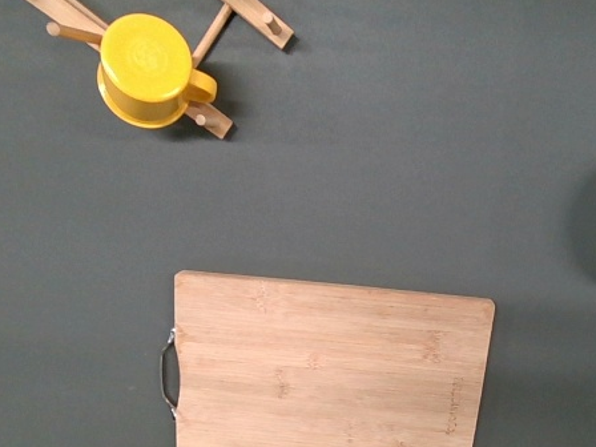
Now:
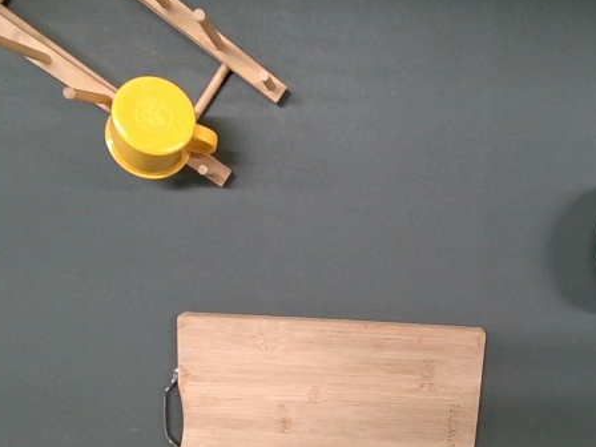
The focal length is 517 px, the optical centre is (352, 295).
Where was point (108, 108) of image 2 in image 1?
[99, 48]
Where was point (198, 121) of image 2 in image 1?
[197, 67]
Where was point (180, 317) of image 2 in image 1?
[177, 275]
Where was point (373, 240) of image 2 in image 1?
[380, 202]
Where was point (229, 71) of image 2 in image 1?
[232, 11]
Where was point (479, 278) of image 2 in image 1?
[492, 247]
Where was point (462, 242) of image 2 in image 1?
[475, 208]
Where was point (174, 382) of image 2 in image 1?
[171, 342]
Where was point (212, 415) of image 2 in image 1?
[209, 377]
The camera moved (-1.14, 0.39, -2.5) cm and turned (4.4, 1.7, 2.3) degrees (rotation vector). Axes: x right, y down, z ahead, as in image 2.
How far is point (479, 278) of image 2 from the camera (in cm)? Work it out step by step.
Same point in image 1: (492, 247)
Lens distortion: small
With the camera's turn undone = (492, 247) rotated by (-4.4, -1.7, -2.3) degrees = (474, 282)
Shift in x = 474 - 479 = -5 px, too small to triangulate
Depth ≈ 54.9 cm
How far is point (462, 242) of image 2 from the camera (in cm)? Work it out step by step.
Same point in image 1: (475, 208)
Lens distortion: small
With the camera's turn undone = (475, 208) rotated by (-4.4, -1.7, -2.3) degrees = (455, 244)
Shift in x = 455 - 462 = -7 px, too small to triangulate
Depth ≈ 54.3 cm
